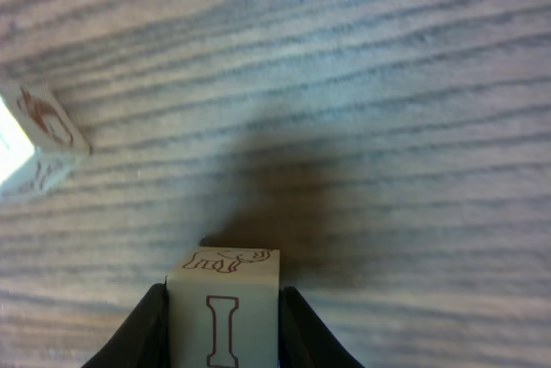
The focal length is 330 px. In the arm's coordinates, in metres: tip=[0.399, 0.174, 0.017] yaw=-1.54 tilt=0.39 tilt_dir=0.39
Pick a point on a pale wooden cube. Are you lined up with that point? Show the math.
Pale wooden cube: pixel (7, 144)
Where the gripper would land: (234, 304)
Gap right in the picture ≈ -0.067 m
Gap up in the picture ≈ 0.045 m
Picture right, in the arm's axes = (cos(yaw), sin(yaw)) = (cos(-1.54), sin(-1.54)) = (0.031, -1.000)
Picture up, in the arm's axes = (-sin(yaw), cos(yaw)) = (1.000, 0.031)
Move = gap right × picture right + gap up × picture up = -0.067 × (0.031, -1.000) + 0.045 × (1.000, 0.031) = (0.043, 0.068) m
Target = tip + move = (0.399, 0.174) + (0.043, 0.068) = (0.442, 0.242) m
Distance to move = √(0.043² + 0.068²) = 0.080 m
Lined up (within 0.02 m)? 0.080 ≥ 0.02, so no
